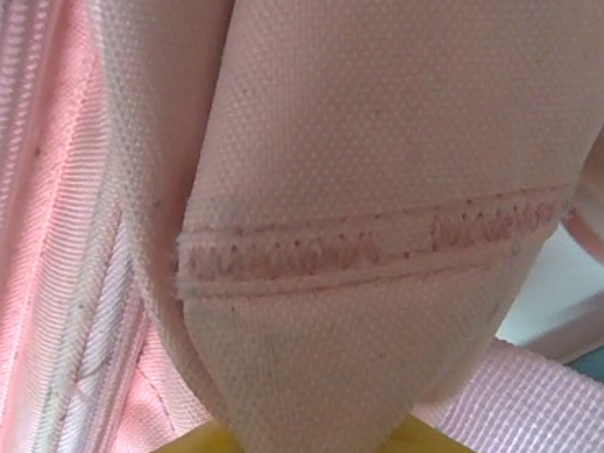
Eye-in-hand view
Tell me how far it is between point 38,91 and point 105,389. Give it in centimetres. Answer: 6.7 centimeters
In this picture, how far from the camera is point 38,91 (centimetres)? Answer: 12.2 centimeters
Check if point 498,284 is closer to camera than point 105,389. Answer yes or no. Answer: yes
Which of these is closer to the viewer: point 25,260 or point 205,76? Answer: point 205,76
